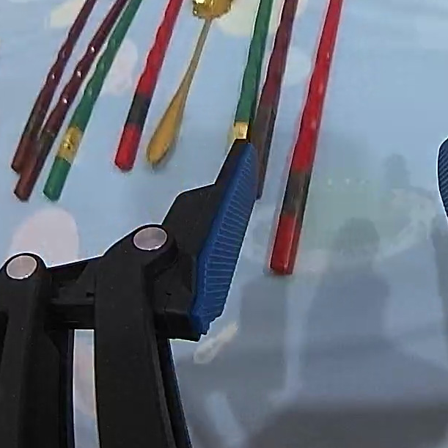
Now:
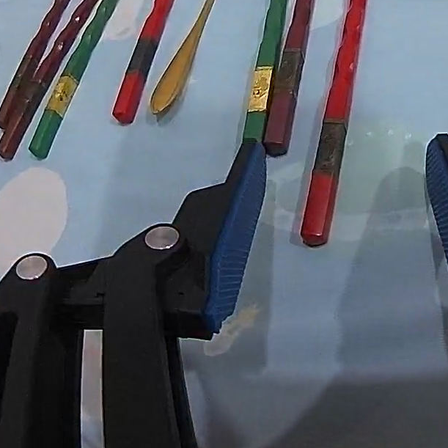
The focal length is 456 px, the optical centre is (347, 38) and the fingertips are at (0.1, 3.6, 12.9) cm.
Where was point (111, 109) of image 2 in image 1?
[113, 158]
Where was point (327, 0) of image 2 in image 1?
[297, 58]
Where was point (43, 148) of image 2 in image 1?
[55, 191]
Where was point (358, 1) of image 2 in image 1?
[323, 60]
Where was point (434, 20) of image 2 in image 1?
[390, 76]
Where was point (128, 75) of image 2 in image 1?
[127, 127]
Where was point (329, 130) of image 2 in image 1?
[295, 178]
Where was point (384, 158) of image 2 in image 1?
[342, 202]
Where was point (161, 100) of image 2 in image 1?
[156, 150]
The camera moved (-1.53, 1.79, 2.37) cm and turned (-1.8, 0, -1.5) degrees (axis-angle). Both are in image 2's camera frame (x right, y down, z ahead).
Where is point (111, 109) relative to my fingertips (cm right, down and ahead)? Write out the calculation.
In image 1: (113, 158)
Lens distortion: too large to triangulate
Depth by eye ≈ 16.2 cm
Right of the camera ≈ -9.4 cm
Down from the camera ≈ 2.8 cm
Offset = (right, down, depth) - fingertips = (-9.4, 2.8, 16.2) - (0.1, 3.6, 12.9) = (-9.5, -0.8, 3.3) cm
Between the fingers? no
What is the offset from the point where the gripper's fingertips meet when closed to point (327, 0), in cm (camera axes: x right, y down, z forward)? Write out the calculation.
In image 1: (297, 58)
Lens distortion: small
Corrected for the turn = (297, 58) rotated by (1.8, 0, 1.5) degrees = (297, 42)
Shift in y = 42 - 0 = 42 px
Pixels from centre = 42 - 38 = 4 px
Depth = (focal length × move down - pixels from centre × move ahead) / shift = (456 × 1.79 - 4 × 2.37) / 42 = (816.24 - 9.48) / 42 = 806.76 / 42 = 19.2 cm
Right of the camera = (x - centre x) × depth / focal length = (327 - 347) × 19.2 / 456 = -0.8 cm
Down from the camera = (y - centre y) × depth / focal length = (0 - 38) × 19.2 / 456 = -1.6 cm
Offset = (right, down, depth) - fingertips = (-0.8, -1.6, 19.2) - (0.1, 3.6, 12.9) = (-0.9, -5.2, 6.3) cm
Between the fingers? no
